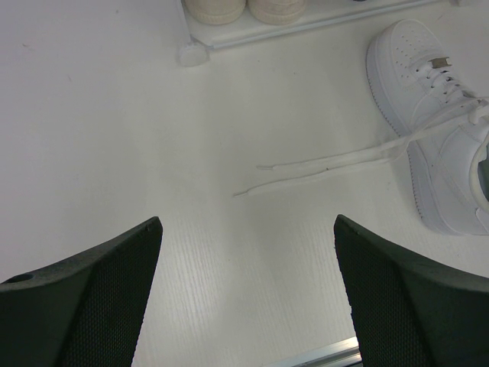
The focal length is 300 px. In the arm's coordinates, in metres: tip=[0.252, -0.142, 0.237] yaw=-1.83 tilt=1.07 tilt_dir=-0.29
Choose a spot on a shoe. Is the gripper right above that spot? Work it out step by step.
Shoe: pixel (209, 11)
Spot straight below the gripper: (239, 234)
Offset right in the picture ≈ -0.038 m
Offset up in the picture ≈ 0.273 m
Picture right, in the arm's axes = (cos(yaw), sin(yaw)) = (cos(-1.83), sin(-1.83)) = (-0.256, -0.967)
Picture up, in the arm's axes = (-sin(yaw), cos(yaw)) = (0.967, -0.256)
Move = offset right * picture right + offset up * picture up = -0.038 * (-0.256, -0.967) + 0.273 * (0.967, -0.256) = (0.274, -0.033) m
Target = tip + move = (0.252, -0.142) + (0.274, -0.033) = (0.526, -0.175) m
Distance to move = sqrt(0.274^2 + (-0.033)^2) = 0.276 m
Lined up (within 0.02 m)? 0.276 >= 0.02, so no
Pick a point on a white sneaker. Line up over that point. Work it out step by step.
White sneaker: pixel (420, 95)
Spot straight below the gripper: (239, 234)
Offset right in the picture ≈ 0.206 m
Offset up in the picture ≈ 0.152 m
Picture right, in the arm's axes = (cos(yaw), sin(yaw)) = (cos(-1.83), sin(-1.83)) = (-0.256, -0.967)
Picture up, in the arm's axes = (-sin(yaw), cos(yaw)) = (0.967, -0.256)
Move = offset right * picture right + offset up * picture up = 0.206 * (-0.256, -0.967) + 0.152 * (0.967, -0.256) = (0.094, -0.238) m
Target = tip + move = (0.252, -0.142) + (0.094, -0.238) = (0.346, -0.380) m
Distance to move = sqrt(0.094^2 + (-0.238)^2) = 0.256 m
Already lined up (within 0.02 m)? 0.256 >= 0.02, so no
